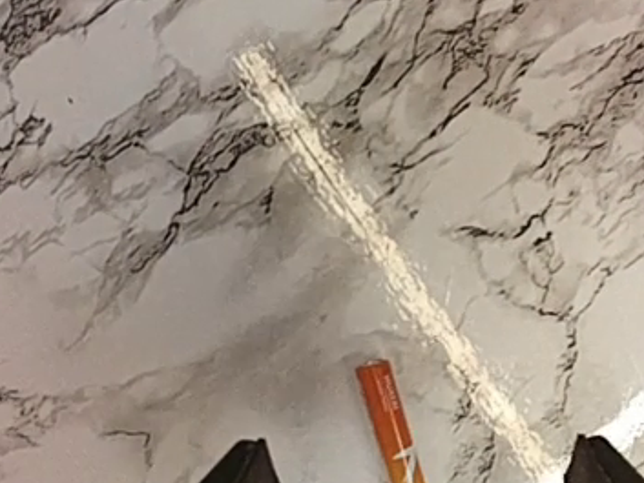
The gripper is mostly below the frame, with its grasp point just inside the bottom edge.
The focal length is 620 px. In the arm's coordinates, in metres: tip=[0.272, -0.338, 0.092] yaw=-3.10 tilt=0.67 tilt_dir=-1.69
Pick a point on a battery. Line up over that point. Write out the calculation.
Battery: pixel (376, 380)
Spot straight below the gripper: (391, 402)
Error right in the image ≈ -0.005 m
Error up in the image ≈ 0.007 m
Image right, in the arm's axes = (cos(yaw), sin(yaw)) = (cos(-3.10), sin(-3.10)) = (-0.999, -0.042)
Image up, in the arm's axes = (-sin(yaw), cos(yaw)) = (0.042, -0.999)
Move = error right × image right + error up × image up = -0.005 × (-0.999, -0.042) + 0.007 × (0.042, -0.999) = (0.005, -0.007) m
Goal = tip + move = (0.272, -0.338) + (0.005, -0.007) = (0.277, -0.345) m
Length of the move = √(0.005² + (-0.007)²) = 0.009 m
Lined up to begin with (within 0.02 m)? 0.009 < 0.02, so yes
